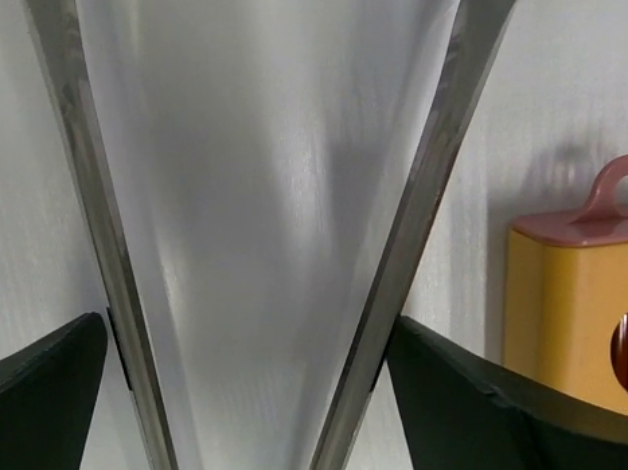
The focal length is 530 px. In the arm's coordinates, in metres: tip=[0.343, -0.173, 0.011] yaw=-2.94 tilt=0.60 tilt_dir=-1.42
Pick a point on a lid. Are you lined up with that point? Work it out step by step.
Lid: at (600, 222)
Going straight down, the gripper lands at: (247, 328)
Offset right in the image ≈ 0.084 m
Offset up in the image ≈ 0.036 m
Image right, in the arm's axes = (cos(yaw), sin(yaw)) = (cos(-2.94), sin(-2.94)) = (-0.980, -0.200)
Image up, in the arm's axes = (-sin(yaw), cos(yaw)) = (0.200, -0.980)
Move = offset right × image right + offset up × image up = 0.084 × (-0.980, -0.200) + 0.036 × (0.200, -0.980) = (-0.075, -0.052) m
Goal = tip + move = (0.343, -0.173) + (-0.075, -0.052) = (0.268, -0.225) m
Distance to move = √((-0.075)² + (-0.052)²) = 0.091 m
Lined up (within 0.02 m)? 0.091 ≥ 0.02, so no
